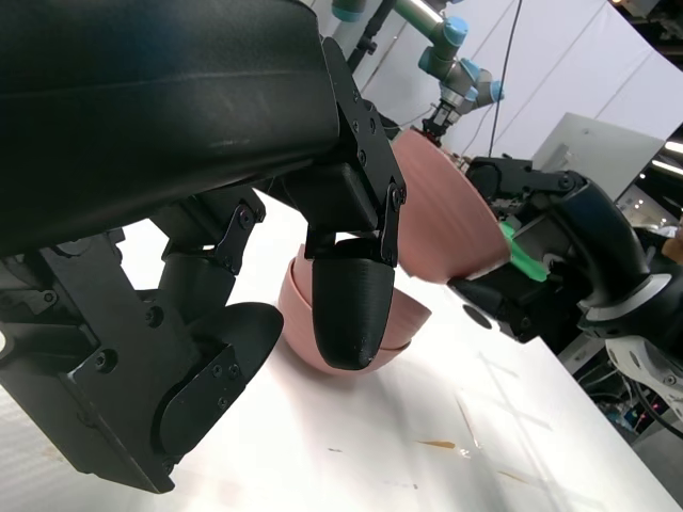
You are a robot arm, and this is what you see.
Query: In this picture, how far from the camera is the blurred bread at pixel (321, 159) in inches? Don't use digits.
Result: can't see any blurred bread
Query: Are the camera and the tilted bowl at pixel (448, 219) more than 20 inches apart? Return a boolean.
Result: false
